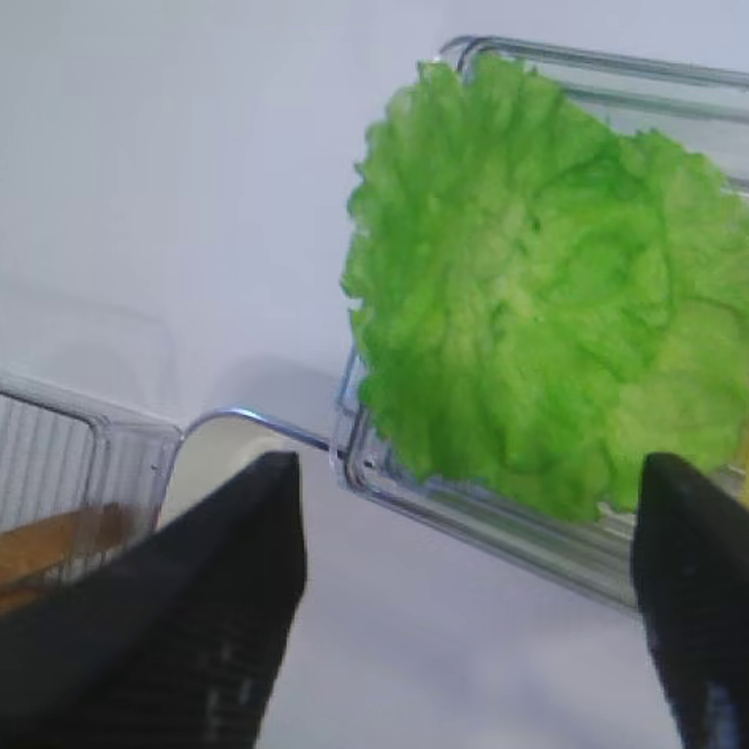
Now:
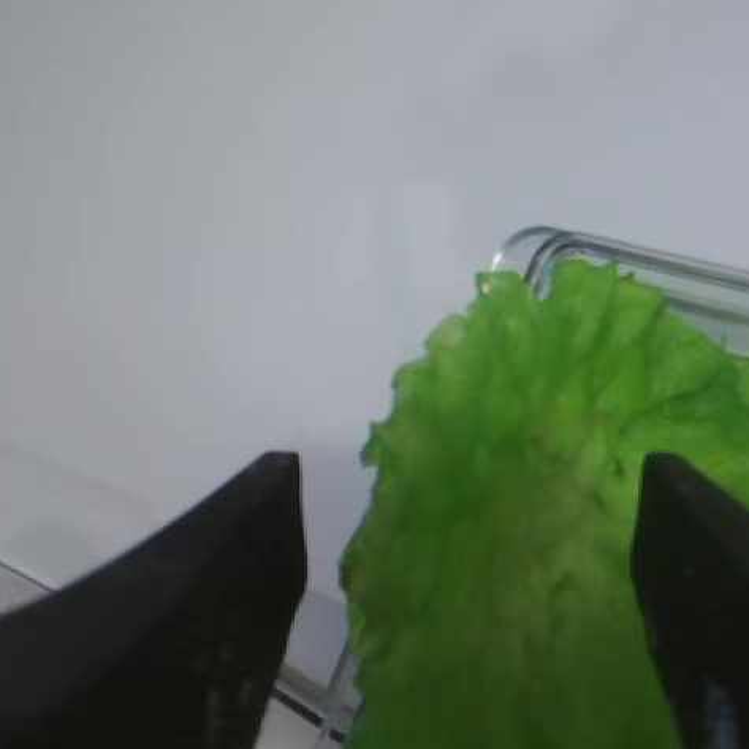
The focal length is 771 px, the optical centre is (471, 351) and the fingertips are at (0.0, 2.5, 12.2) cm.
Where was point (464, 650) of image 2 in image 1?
[431, 339]
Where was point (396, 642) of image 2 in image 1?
[386, 317]
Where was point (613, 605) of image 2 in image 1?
[536, 321]
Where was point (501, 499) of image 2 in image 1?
[449, 237]
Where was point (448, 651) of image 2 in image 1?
[421, 337]
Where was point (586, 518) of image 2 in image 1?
[513, 260]
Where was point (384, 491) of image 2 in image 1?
[368, 209]
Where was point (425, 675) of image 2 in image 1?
[407, 348]
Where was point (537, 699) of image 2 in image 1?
[487, 387]
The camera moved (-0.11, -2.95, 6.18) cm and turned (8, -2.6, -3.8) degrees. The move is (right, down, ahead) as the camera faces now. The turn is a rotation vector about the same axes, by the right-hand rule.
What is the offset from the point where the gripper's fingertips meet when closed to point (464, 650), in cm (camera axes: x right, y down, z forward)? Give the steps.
Same point in image 1: (431, 339)
Lens distortion: small
Corrected for the turn = (431, 339) rotated by (-8, 2.6, 3.8) degrees = (463, 446)
Parallax in y = 446 − 650 = -204 px
Pixels from centre = 446 − 351 = 95 px
Depth = (focal length × move down − pixels from centre × move ahead) ÷ parallax = (771 × (-2.95) − 95 × 6.18) ÷ (-204) = (-2274.45 − 587.1) ÷ (-204) = -2861.55 ÷ (-204) = 14.0 cm
Right of the camera = (x − centre x) × depth ÷ focal length = (464 − 471) × 14.0 ÷ 771 = -0.1 cm
Down from the camera = (y − centre y) × depth ÷ focal length = (650 − 351) × 14.0 ÷ 771 = 5.4 cm
From the fingertips = (right, down, depth) − fingertips = (-0.1, 5.4, 14.0) − (0.0, 2.5, 12.2) = (-0.1, 2.9, 1.8) cm
Is that point where the fingertips would close? no
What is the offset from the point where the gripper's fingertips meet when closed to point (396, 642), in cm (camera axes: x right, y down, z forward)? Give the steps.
Same point in image 1: (386, 317)
Lens distortion: small
Corrected for the turn = (386, 317) rotated by (-8, 2.6, 3.8) degrees = (420, 420)
Parallax in y = 420 − 642 = -222 px
Pixels from centre = 420 − 351 = 69 px
Depth = (focal length × move down − pixels from centre × move ahead) ÷ parallax = (771 × (-2.95) − 69 × 6.18) ÷ (-222) = (-2274.45 − 426.42) ÷ (-222) = -2700.87 ÷ (-222) = 12.2 cm
Right of the camera = (x − centre x) × depth ÷ focal length = (396 − 471) × 12.2 ÷ 771 = -1.2 cm
Down from the camera = (y − centre y) × depth ÷ focal length = (642 − 351) × 12.2 ÷ 771 = 4.6 cm
From the fingertips = (right, down, depth) − fingertips = (-1.2, 4.6, 12.2) − (0.0, 2.5, 12.2) = (-1.2, 2.1, 0.0) cm
Is that point where the fingertips would close? no
